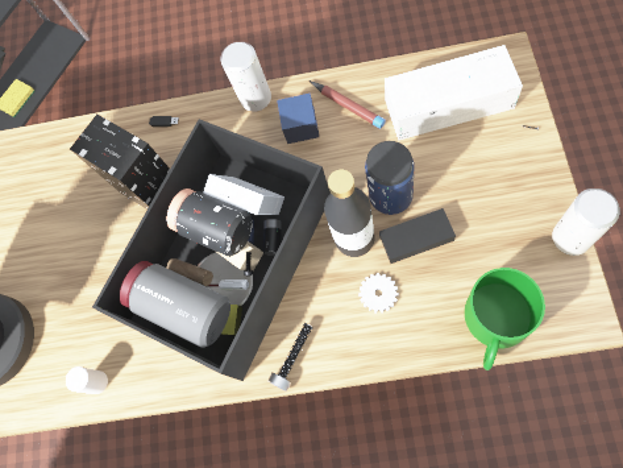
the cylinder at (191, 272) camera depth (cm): 92.0
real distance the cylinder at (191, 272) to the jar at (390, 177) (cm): 31.6
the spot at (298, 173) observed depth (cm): 93.0
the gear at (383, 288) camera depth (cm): 92.1
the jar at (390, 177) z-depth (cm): 83.6
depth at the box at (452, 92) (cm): 92.5
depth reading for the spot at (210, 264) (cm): 96.0
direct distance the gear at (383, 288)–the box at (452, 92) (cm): 30.2
